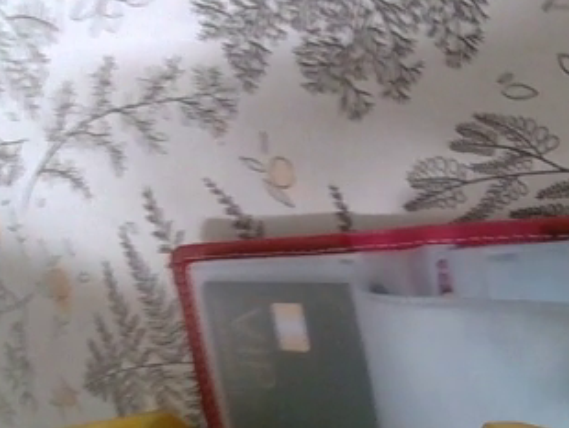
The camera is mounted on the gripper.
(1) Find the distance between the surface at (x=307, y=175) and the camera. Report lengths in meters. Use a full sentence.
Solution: From where the picture was taken, the surface at (x=307, y=175) is about 0.160 m away.
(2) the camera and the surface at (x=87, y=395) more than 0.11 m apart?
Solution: yep
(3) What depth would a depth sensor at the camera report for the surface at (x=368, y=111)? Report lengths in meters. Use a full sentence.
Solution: The depth of the surface at (x=368, y=111) is 0.145 m.
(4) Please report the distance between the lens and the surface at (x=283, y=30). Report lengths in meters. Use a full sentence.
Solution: The distance between the lens and the surface at (x=283, y=30) is 0.157 m.
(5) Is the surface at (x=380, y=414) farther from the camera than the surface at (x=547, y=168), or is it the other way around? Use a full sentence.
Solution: Between the surface at (x=380, y=414) and the surface at (x=547, y=168), the one lying at greater depth is the surface at (x=380, y=414).
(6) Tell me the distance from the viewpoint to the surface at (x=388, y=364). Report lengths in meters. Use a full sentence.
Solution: The range from the camera to the surface at (x=388, y=364) is 0.138 m.
